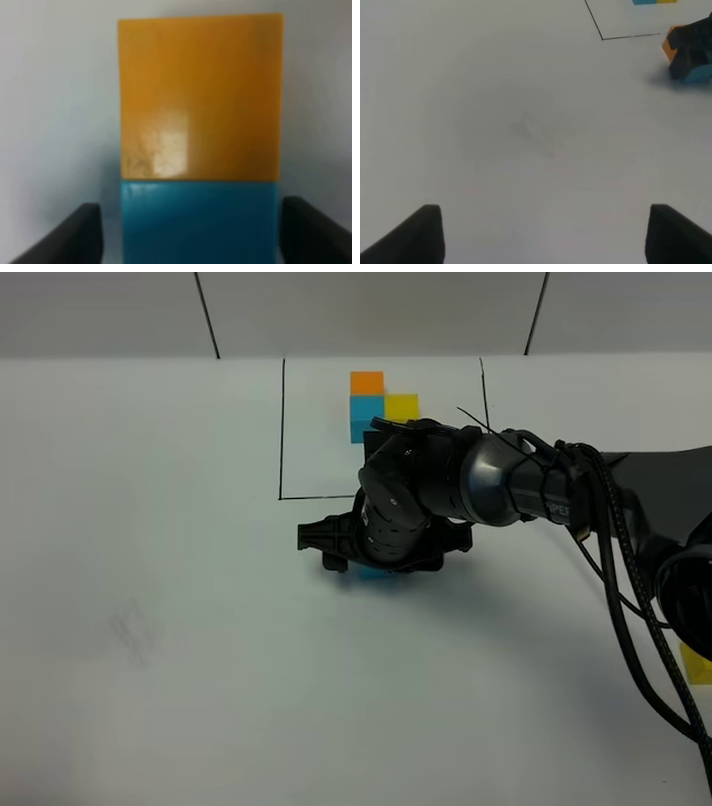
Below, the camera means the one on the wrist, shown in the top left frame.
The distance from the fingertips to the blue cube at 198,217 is one inch.
